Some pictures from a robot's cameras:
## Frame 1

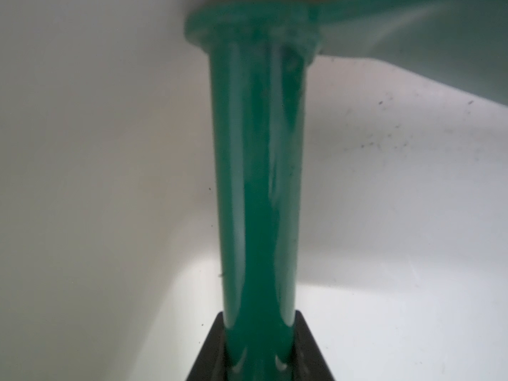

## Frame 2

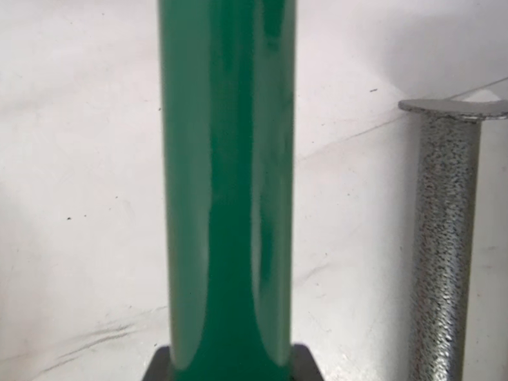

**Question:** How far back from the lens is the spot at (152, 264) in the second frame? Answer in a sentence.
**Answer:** The camera is separated from the spot at (152, 264) in the second frame by 21.5 cm.

